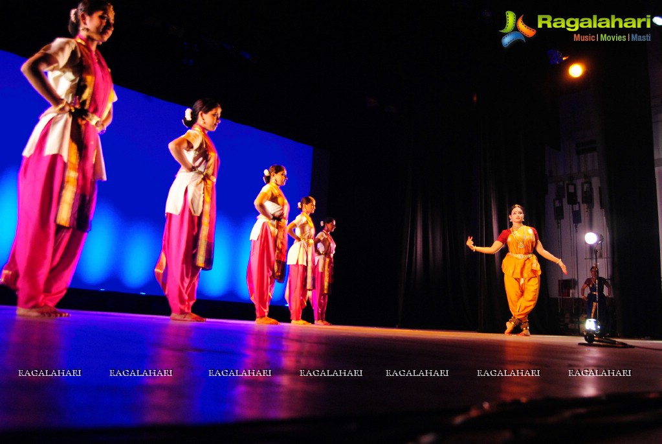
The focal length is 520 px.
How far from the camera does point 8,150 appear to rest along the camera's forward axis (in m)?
5.53

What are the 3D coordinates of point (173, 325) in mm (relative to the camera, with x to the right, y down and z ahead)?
(-780, 510, 2582)

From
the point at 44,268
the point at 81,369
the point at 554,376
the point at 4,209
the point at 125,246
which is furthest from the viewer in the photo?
the point at 125,246

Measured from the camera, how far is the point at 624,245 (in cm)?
719

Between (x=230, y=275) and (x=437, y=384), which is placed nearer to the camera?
(x=437, y=384)

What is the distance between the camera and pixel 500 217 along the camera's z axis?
26.7 feet

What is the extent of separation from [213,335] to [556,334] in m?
7.62

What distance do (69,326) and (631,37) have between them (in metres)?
8.28

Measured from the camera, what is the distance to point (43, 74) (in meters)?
2.43

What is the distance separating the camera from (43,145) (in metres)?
2.43

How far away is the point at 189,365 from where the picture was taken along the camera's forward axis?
0.80 m

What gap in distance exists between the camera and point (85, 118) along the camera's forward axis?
8.43ft

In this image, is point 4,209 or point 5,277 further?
point 4,209

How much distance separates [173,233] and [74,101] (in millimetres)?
1281

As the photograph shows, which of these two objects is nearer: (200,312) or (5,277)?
(5,277)

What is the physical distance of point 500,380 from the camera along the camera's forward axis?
0.85 m

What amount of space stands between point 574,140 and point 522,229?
4.89m

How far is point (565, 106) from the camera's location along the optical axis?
11.0m

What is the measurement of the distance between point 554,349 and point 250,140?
6.22 meters

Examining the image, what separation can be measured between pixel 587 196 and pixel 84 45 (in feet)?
31.0

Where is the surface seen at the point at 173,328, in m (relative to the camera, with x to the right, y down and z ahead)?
(-0.66, 0.44, 2.17)

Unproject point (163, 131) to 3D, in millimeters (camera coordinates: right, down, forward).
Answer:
(-2202, -1190, 6840)

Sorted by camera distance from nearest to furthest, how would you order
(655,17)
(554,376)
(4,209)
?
(554,376), (4,209), (655,17)
